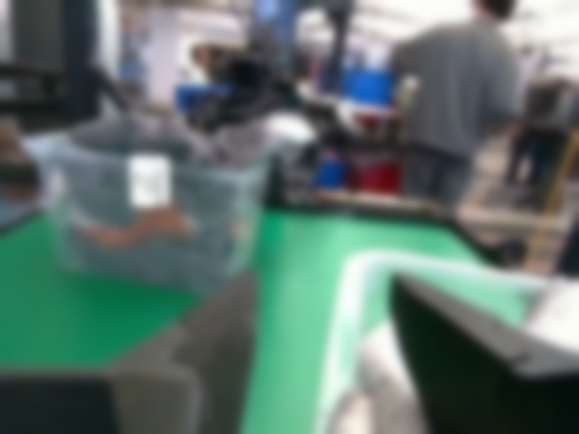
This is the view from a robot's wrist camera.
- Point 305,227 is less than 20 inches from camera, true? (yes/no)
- No
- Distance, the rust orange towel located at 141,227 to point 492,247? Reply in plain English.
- The rust orange towel located at 141,227 and point 492,247 are 24.2 inches apart.
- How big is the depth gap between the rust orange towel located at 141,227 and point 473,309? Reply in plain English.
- Along the viewing axis, the rust orange towel located at 141,227 lies beyond point 473,309 by 13.2 inches.
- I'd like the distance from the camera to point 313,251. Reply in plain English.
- Point 313,251 has a depth from the camera of 24.8 inches.
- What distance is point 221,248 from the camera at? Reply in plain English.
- From where the picture was taken, point 221,248 is about 16.5 inches away.
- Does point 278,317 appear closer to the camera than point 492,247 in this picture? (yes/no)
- Yes
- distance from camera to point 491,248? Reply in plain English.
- The camera is separated from point 491,248 by 28.3 inches.
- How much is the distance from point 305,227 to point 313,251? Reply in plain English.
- In the real scene, point 305,227 and point 313,251 are separated by 5.1 inches, point to point.
